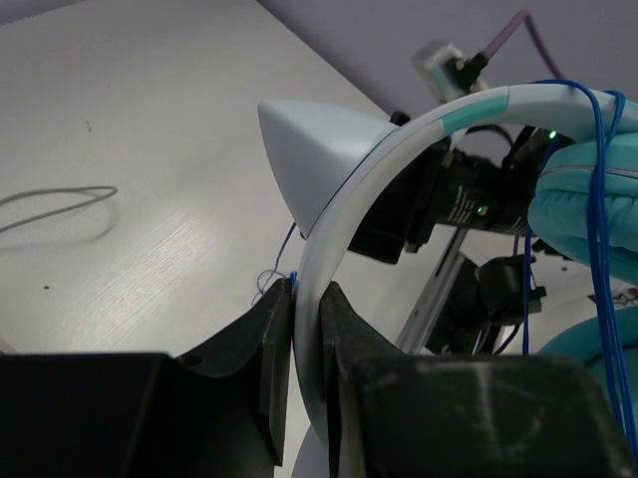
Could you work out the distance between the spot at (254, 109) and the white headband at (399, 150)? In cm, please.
roughly 57.6cm

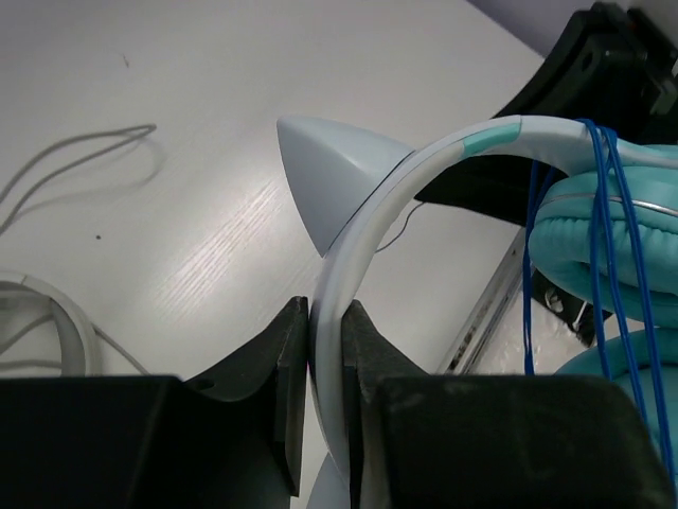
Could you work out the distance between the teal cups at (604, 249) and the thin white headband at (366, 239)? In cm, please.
roughly 8.4cm

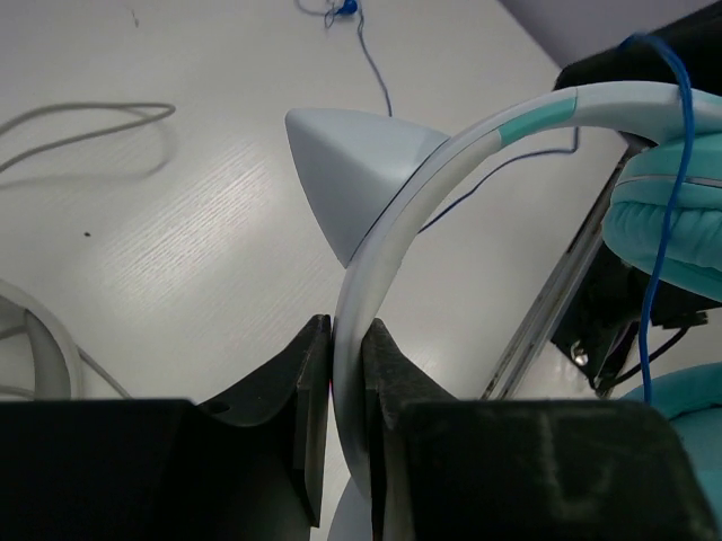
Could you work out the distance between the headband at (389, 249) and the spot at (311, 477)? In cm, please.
roughly 5.9cm

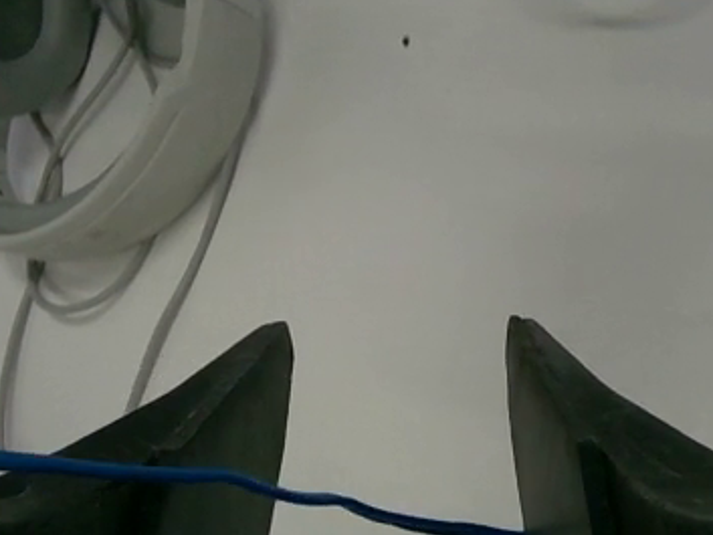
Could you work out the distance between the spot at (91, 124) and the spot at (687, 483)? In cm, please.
roughly 40.0cm

